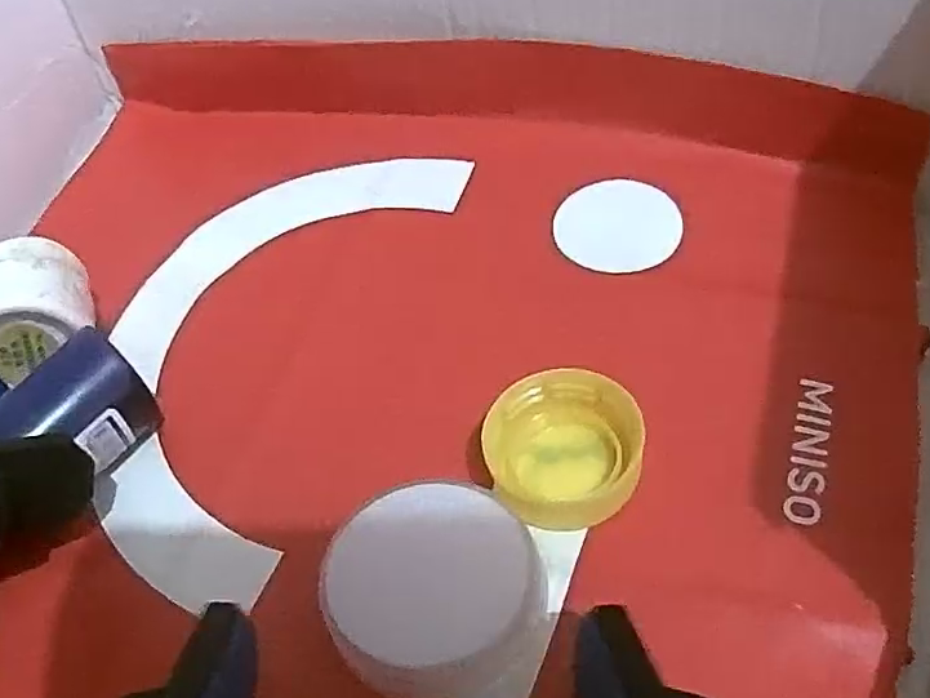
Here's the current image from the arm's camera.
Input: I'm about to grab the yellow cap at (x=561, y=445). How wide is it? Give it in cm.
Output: about 3.1 centimeters
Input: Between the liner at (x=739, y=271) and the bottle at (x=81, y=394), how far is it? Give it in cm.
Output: about 14.8 centimeters
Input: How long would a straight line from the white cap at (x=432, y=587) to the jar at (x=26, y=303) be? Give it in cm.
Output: about 11.4 centimeters
